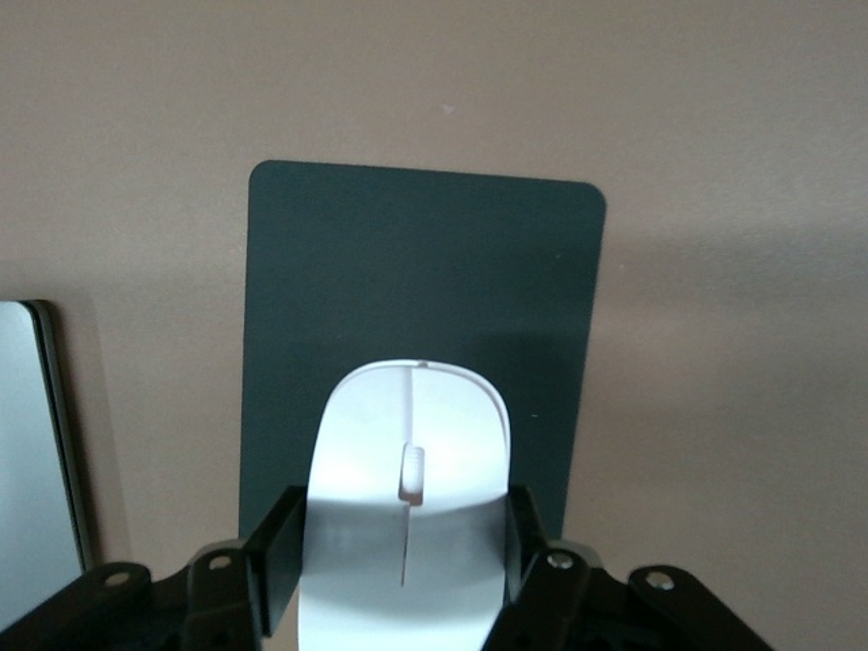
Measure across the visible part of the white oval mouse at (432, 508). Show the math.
Physical span ~ 5.6 cm
Edge pixels: (307, 503), (505, 511)
Span in the image = sqrt((505 - 307)**2 + (511 - 503)**2) = 198 px
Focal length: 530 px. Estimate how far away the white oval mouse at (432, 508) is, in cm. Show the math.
Distance from the camera = focal length * physical span / span in the image = 530 * 5.6 / 198 = 15.0 cm
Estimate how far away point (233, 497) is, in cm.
26.9
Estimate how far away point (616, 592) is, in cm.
11.1
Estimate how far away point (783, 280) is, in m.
0.226
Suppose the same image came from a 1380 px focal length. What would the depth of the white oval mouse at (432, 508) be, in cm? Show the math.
Distance from the camera = focal length * physical span / span in the image = 1380 * 5.6 / 198 = 39.0 cm
